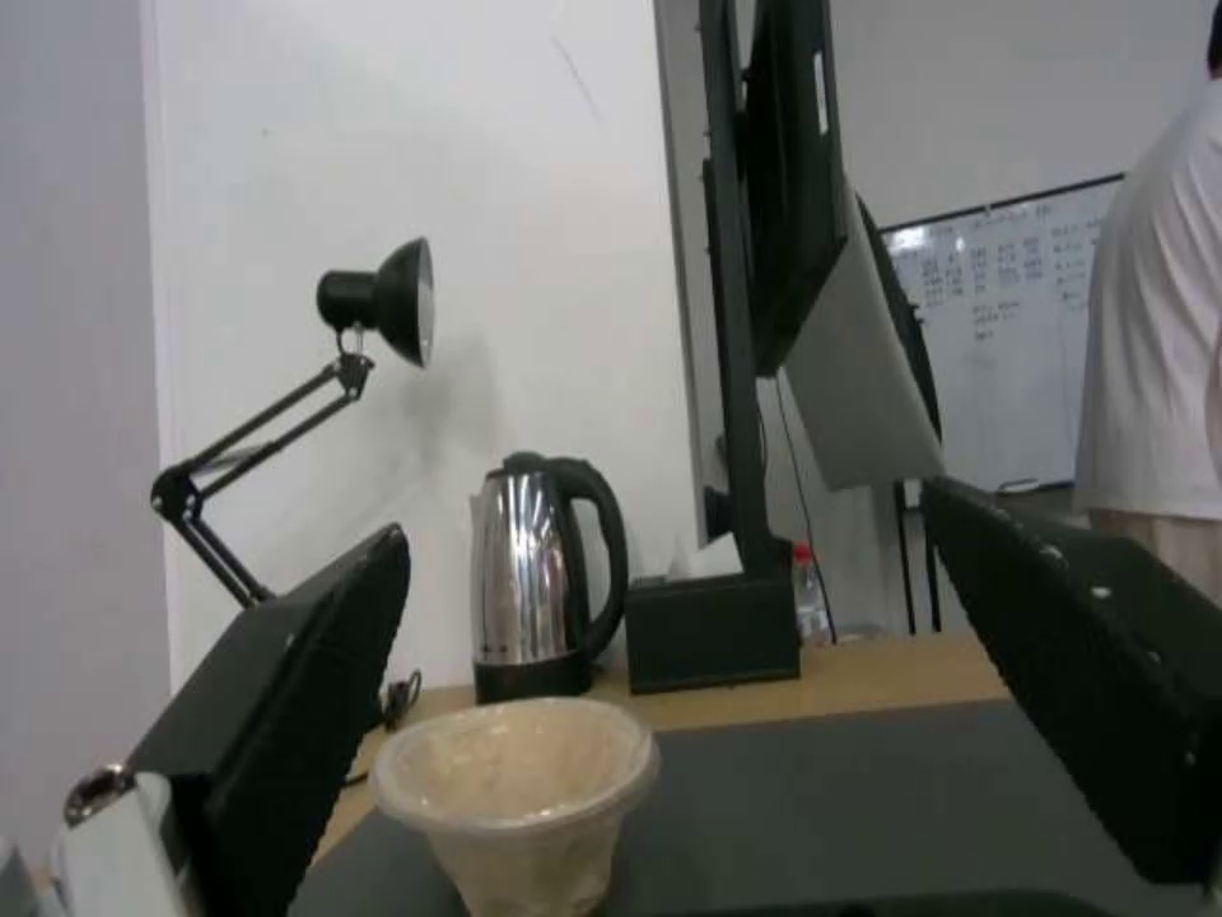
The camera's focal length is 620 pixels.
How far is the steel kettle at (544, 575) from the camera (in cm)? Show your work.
Physical size ≈ 19.6 cm
Edge pixels: (471, 578), (626, 572)
Size in the image = √((626 - 471)² + (578 - 572)²) = 155 px
Depth = focal length × physical size / size in the image = 620 × 19.6 / 155 = 78.4 cm
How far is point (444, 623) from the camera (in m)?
0.935
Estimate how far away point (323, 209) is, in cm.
98.1
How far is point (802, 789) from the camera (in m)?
0.454
